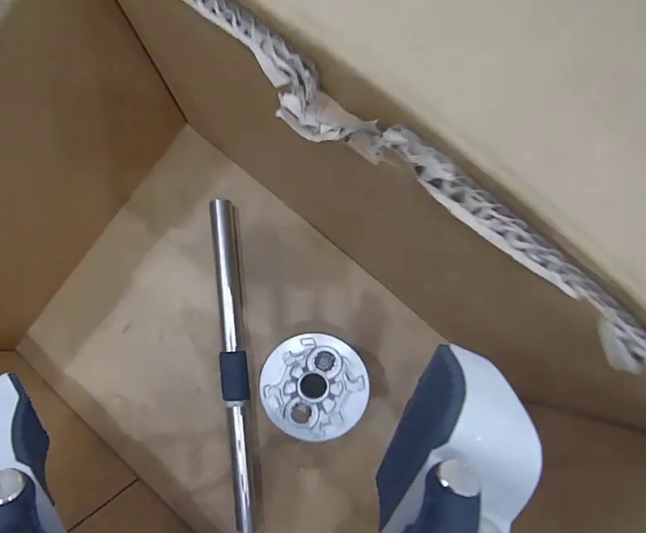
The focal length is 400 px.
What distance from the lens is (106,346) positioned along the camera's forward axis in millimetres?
270

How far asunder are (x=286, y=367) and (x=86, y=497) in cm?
14.7

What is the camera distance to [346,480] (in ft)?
0.855

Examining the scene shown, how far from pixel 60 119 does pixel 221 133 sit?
9.1cm

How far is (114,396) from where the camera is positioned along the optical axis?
0.866 ft

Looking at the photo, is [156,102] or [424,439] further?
[156,102]

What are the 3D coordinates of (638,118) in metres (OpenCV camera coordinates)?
(0.088, -0.041, 0.130)

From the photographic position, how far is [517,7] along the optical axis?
134 mm

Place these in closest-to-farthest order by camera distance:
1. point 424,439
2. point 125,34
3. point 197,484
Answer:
point 424,439 → point 125,34 → point 197,484

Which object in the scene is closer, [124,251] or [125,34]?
[125,34]

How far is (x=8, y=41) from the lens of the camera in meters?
0.154

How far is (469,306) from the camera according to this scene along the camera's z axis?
197mm

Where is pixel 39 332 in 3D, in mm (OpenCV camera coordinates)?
(-216, 49, 270)

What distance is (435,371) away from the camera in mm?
99

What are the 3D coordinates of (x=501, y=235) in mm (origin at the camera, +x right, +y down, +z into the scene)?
(52, -8, 131)

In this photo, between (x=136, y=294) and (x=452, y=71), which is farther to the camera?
(x=136, y=294)

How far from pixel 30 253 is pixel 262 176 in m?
0.159

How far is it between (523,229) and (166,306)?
22.6cm

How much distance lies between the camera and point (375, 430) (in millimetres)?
266

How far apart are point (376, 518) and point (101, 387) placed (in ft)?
0.702

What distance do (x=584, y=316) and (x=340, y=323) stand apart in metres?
0.160

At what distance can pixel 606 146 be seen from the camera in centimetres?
13.0

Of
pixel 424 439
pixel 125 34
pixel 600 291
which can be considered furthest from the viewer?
pixel 125 34
